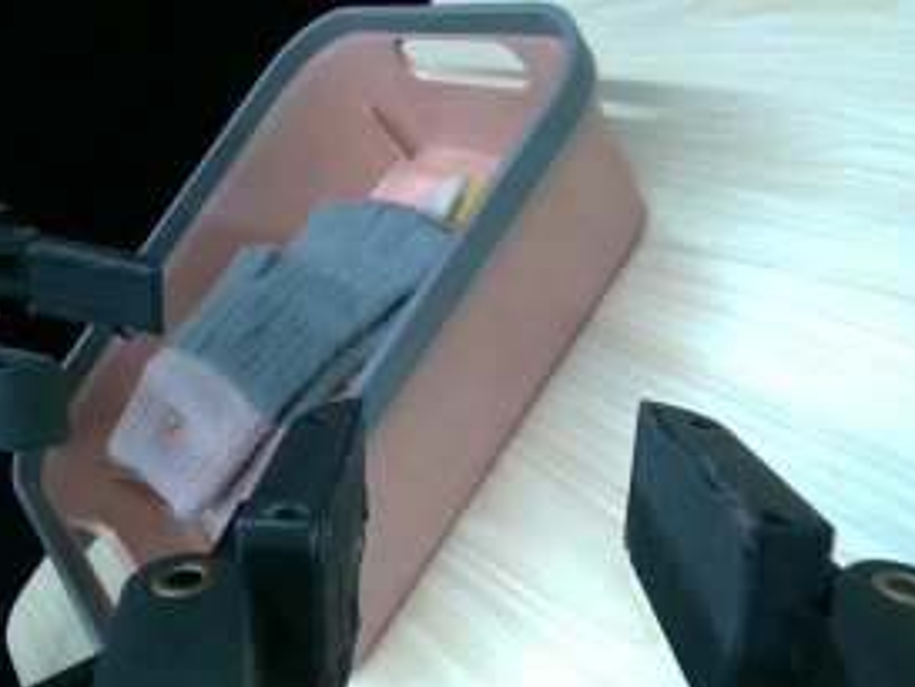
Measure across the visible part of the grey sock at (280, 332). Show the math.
Physical size ≈ 15.0 cm
Edges: (149, 482), (393, 205)
Apparent size = √((393 − 149)² + (482 − 205)²) = 369 px
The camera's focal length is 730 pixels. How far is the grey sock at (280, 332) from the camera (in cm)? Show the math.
Depth = focal length × physical size ÷ apparent size = 730 × 15.0 ÷ 369 = 29.7 cm
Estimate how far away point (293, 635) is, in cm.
6.7
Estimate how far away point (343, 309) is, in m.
0.280
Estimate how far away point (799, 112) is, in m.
0.281
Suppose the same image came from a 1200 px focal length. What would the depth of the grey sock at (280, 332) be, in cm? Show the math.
Depth = focal length × physical size ÷ apparent size = 1200 × 15.0 ÷ 369 = 48.8 cm
